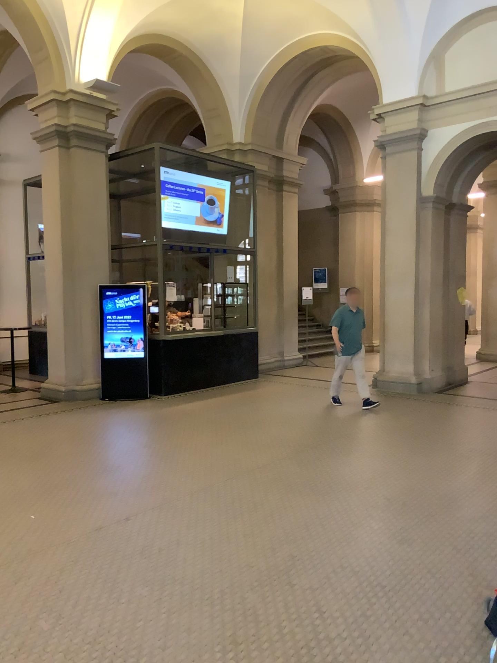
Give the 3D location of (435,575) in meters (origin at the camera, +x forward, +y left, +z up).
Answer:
(3.16, -1.08, -1.44)

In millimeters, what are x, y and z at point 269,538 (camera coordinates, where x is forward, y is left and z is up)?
(3631, -144, -1414)

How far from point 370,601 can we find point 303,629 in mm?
445

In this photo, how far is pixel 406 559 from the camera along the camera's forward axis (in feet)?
11.0

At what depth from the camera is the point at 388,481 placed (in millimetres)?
4688

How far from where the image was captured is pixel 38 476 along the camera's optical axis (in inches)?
191

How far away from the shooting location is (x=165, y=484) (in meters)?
4.65

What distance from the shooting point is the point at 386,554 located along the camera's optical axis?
11.2 feet

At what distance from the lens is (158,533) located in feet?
12.2

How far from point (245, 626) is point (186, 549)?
0.88 m

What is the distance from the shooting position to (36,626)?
2.71 m

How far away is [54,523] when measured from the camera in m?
3.91

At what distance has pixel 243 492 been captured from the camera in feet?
14.6

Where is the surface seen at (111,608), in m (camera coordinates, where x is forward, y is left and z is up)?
(2.85, 0.70, -1.47)
